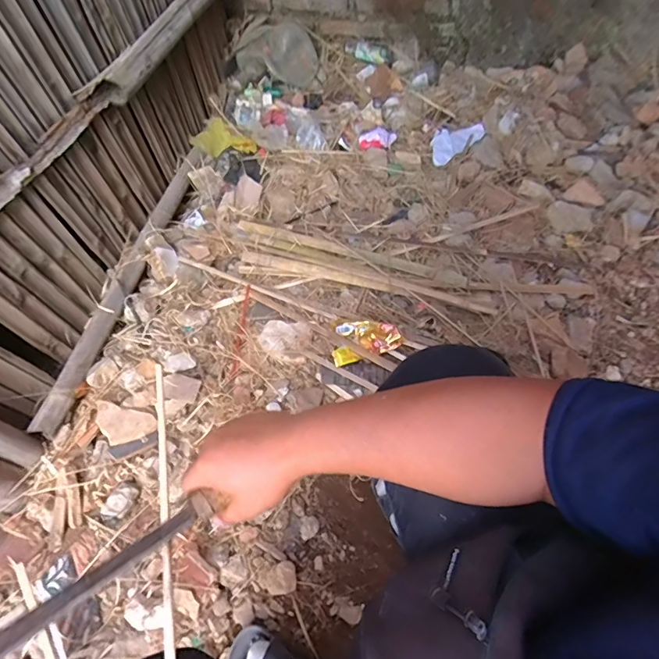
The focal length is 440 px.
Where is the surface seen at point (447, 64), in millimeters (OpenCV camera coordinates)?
(383, -858, 1436)

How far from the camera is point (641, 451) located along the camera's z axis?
0.276 m

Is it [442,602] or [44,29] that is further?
[44,29]

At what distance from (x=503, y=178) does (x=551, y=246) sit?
238 mm

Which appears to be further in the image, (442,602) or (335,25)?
(335,25)

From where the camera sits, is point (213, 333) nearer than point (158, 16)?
Yes

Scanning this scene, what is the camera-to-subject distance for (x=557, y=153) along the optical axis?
3.878ft

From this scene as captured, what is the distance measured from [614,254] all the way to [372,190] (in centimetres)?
59.0

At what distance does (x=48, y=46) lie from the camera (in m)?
0.798

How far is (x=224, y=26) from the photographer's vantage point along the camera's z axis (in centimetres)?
142.1

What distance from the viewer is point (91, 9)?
2.897 ft

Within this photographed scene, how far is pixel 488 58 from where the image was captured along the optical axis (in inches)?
55.98

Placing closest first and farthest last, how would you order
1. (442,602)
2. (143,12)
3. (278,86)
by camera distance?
(442,602) < (143,12) < (278,86)

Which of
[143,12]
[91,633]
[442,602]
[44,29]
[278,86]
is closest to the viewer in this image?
[442,602]

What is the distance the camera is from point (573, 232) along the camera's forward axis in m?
1.045

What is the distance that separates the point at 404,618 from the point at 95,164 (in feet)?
3.246

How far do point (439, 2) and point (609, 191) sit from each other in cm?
79.6

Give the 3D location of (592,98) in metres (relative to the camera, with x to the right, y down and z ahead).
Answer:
(0.737, -0.647, 1.245)

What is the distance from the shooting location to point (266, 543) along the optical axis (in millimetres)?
754

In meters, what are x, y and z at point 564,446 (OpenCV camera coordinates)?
(0.166, 0.082, 0.312)

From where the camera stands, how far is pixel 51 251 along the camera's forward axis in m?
0.844

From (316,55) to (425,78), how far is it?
36.8 centimetres

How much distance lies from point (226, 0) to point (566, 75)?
1123mm
